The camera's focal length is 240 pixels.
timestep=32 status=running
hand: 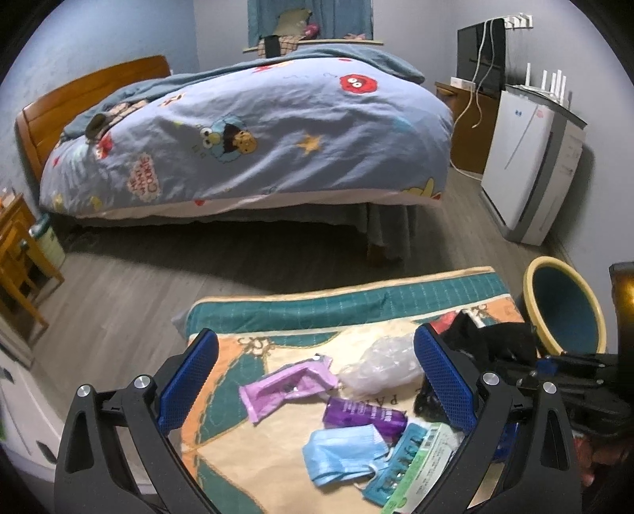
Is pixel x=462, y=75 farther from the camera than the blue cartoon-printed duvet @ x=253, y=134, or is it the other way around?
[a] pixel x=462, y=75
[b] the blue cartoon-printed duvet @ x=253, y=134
[a] pixel x=462, y=75
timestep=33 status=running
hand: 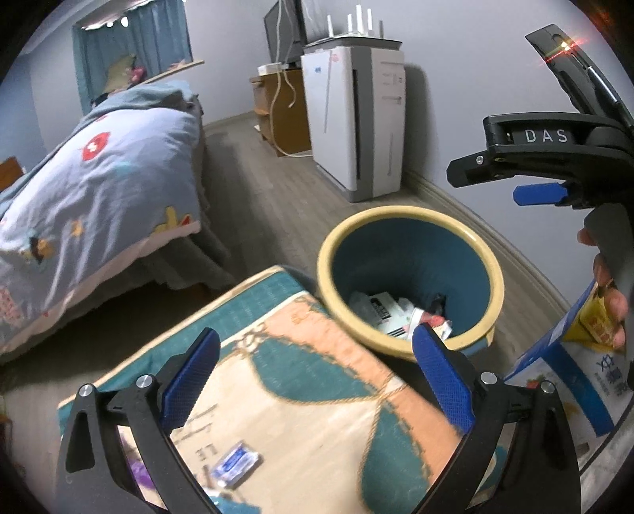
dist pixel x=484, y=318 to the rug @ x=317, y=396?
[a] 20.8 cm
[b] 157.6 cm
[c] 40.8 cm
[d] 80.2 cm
[a] 20.8 cm
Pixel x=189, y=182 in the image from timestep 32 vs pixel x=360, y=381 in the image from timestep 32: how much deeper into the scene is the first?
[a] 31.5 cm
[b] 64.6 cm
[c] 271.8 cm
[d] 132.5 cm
[a] 31.5 cm
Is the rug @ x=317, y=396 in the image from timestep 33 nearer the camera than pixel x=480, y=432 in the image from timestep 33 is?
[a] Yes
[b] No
[b] No
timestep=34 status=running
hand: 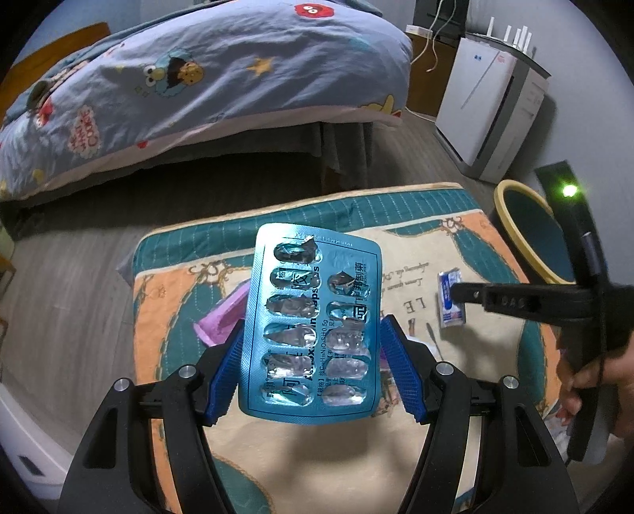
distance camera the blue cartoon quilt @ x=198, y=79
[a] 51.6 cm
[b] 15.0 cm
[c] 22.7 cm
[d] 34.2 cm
[d] 34.2 cm
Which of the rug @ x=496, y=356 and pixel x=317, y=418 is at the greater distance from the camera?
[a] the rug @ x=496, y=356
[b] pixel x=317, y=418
[a] the rug @ x=496, y=356
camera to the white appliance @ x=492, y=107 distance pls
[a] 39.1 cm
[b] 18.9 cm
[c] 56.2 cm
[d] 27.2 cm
[c] 56.2 cm
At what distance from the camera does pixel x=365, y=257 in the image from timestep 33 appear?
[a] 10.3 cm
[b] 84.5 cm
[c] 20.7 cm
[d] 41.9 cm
[d] 41.9 cm
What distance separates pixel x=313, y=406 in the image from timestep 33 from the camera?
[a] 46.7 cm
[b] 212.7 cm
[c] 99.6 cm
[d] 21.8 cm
[d] 21.8 cm
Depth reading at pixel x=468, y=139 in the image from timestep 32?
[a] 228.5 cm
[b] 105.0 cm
[b] 105.0 cm
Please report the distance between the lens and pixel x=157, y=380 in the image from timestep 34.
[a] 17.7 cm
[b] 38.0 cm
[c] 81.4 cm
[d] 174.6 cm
[a] 17.7 cm
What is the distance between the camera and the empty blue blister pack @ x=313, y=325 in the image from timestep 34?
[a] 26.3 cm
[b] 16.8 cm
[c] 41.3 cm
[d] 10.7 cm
[d] 10.7 cm
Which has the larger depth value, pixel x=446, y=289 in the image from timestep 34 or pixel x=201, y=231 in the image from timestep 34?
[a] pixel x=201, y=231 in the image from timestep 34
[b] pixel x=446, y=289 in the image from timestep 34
[a] pixel x=201, y=231 in the image from timestep 34
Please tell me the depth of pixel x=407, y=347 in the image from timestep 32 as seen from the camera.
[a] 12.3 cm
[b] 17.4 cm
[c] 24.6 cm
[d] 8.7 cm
[c] 24.6 cm
